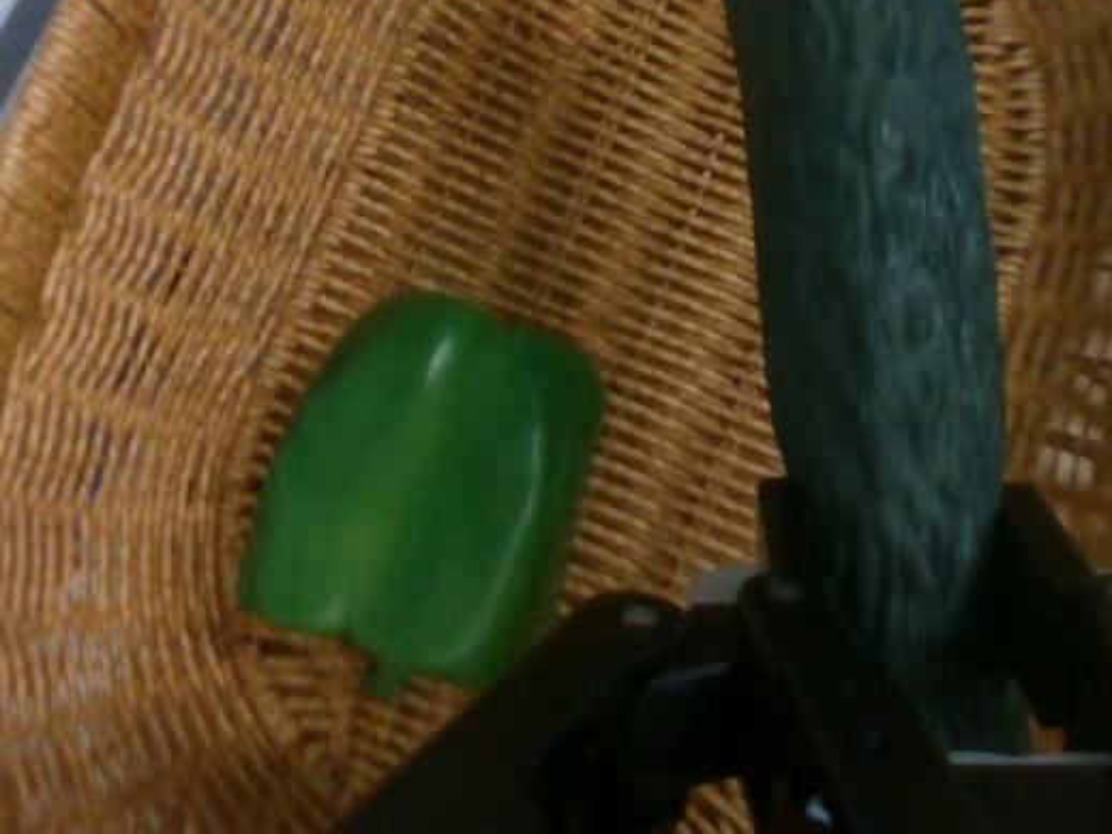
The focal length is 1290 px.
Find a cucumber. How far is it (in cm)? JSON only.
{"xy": [868, 258], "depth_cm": 15.2}
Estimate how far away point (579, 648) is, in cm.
12.6
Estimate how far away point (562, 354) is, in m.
0.288
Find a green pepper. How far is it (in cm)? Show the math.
Location: (423, 487)
Edge pixels: (276, 456), (570, 540)
Span in the image = √((570 - 276)² + (540 - 456)²) = 306 px
Real span ≈ 6.6 cm
Distance from the camera = focal length · real span / span in the image = 1290 · 6.6 / 306 = 27.8 cm
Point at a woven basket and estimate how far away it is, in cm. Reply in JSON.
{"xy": [191, 234], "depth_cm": 32.5}
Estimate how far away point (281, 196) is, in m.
0.337
